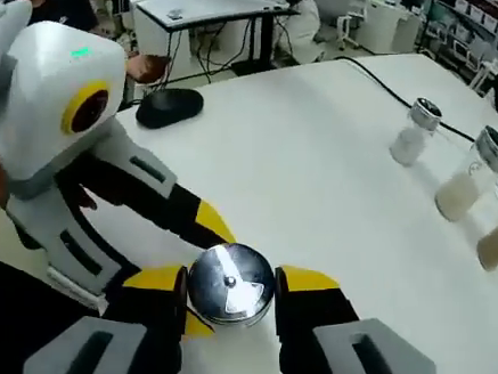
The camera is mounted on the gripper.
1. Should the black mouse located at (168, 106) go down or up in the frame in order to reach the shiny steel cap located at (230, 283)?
down
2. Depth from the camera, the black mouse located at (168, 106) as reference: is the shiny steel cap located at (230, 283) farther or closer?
closer
